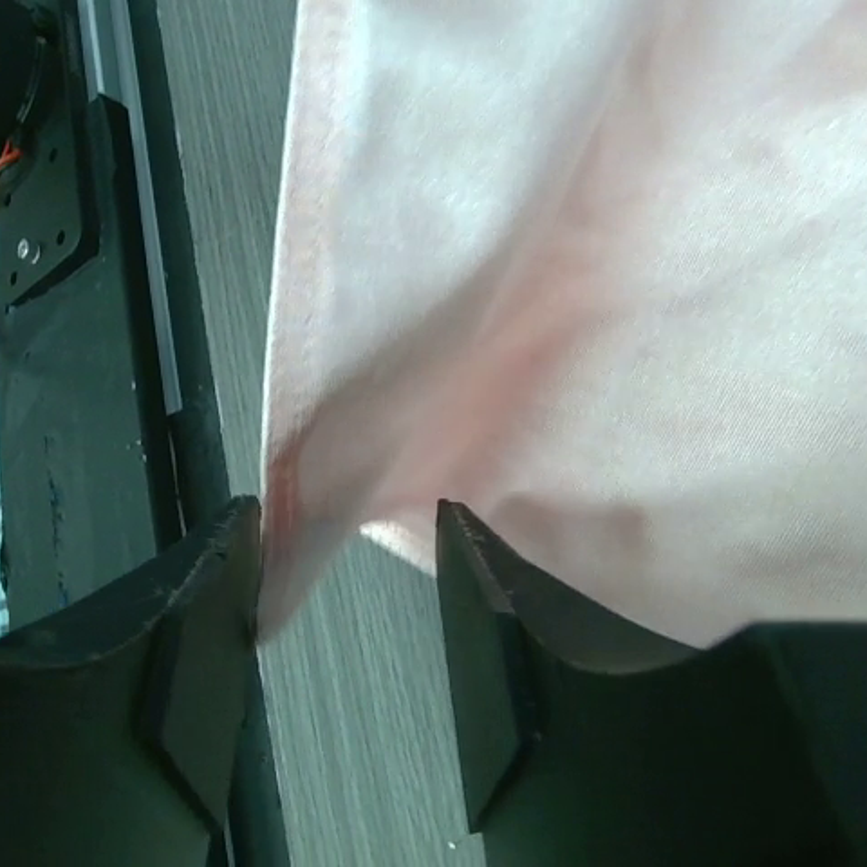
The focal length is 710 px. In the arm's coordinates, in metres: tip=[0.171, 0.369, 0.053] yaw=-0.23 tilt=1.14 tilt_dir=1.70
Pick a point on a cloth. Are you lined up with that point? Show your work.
Cloth: pixel (602, 289)
Where the gripper would land if lowered vertically: (345, 517)
Error right in the image ≈ 0.046 m
Error up in the image ≈ 0.050 m
Image right, in the arm's axes = (cos(yaw), sin(yaw)) = (cos(-0.23), sin(-0.23)) = (0.974, -0.228)
Image up, in the arm's axes = (-sin(yaw), cos(yaw)) = (0.228, 0.974)
Move = error right × image right + error up × image up = 0.046 × (0.974, -0.228) + 0.050 × (0.228, 0.974) = (0.056, 0.038) m
Target = tip + move = (0.171, 0.369) + (0.056, 0.038) = (0.227, 0.407) m
Length of the move = √(0.056² + 0.038²) = 0.068 m
Lined up (within 0.02 m)? 0.068 ≥ 0.02, so no
